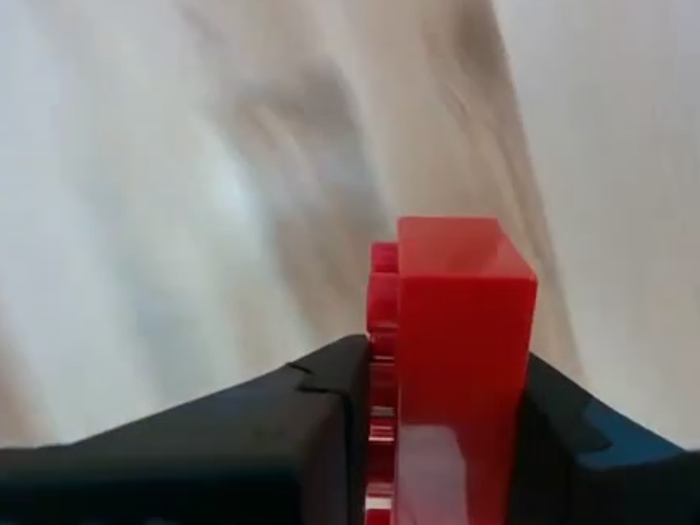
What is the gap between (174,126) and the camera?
0.533 feet

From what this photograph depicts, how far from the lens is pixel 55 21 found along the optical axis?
0.16 metres

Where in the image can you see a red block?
[452,380]

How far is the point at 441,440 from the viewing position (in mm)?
79

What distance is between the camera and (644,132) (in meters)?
0.15

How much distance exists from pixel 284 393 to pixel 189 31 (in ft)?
0.43

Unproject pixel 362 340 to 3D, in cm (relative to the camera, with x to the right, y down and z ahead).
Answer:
(0.2, 1.4, 9.1)

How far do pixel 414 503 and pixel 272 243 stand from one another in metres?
0.10

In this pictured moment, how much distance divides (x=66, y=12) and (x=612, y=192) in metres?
0.17

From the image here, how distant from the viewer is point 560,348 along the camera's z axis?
159 mm

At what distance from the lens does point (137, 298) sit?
173 millimetres

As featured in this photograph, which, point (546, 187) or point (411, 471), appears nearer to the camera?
point (411, 471)

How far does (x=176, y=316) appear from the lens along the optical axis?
173 millimetres

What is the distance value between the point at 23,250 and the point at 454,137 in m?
0.14

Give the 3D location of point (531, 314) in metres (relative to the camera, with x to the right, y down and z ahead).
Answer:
(0.026, 0.007, 0.073)

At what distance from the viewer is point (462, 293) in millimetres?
73

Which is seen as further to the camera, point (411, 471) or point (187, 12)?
point (187, 12)

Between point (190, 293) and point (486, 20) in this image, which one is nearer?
point (486, 20)
